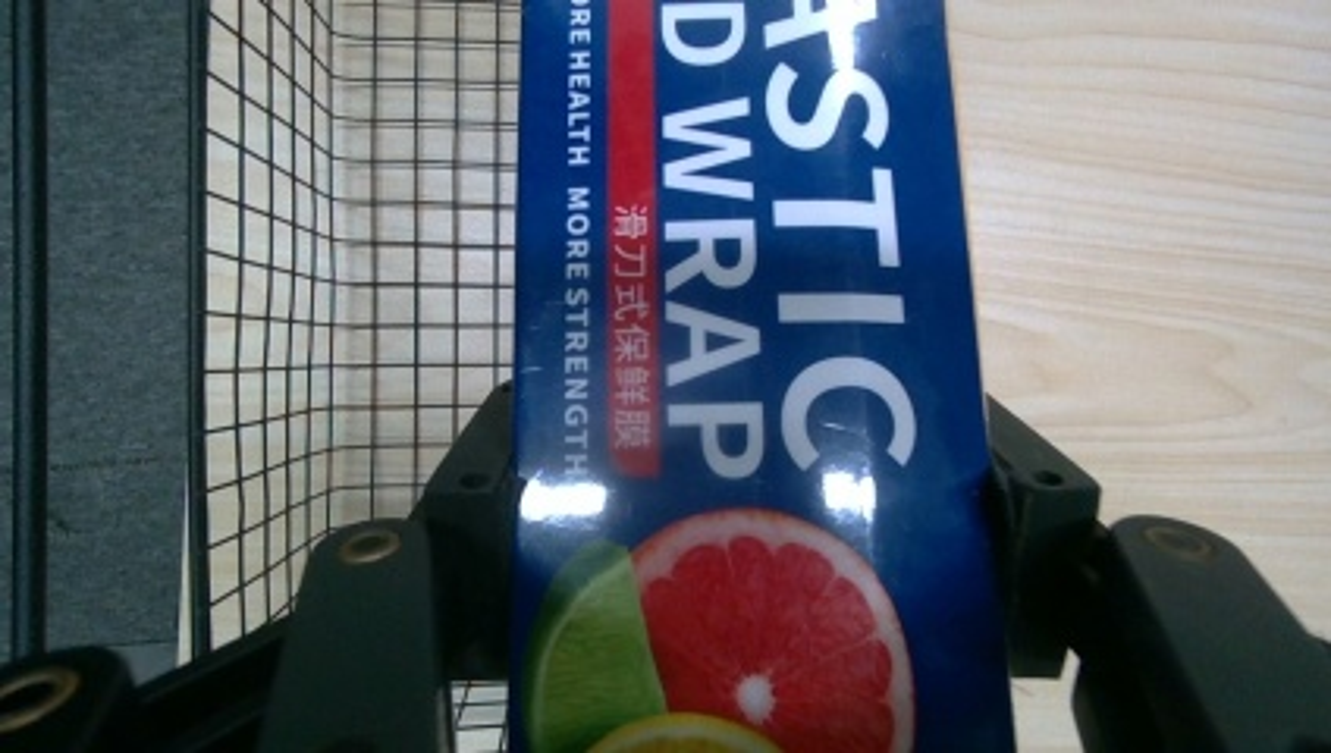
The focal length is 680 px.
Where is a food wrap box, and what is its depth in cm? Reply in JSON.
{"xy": [754, 600], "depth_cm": 7.4}
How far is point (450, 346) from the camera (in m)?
0.223
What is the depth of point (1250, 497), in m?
0.256
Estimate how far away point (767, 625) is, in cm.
7.3
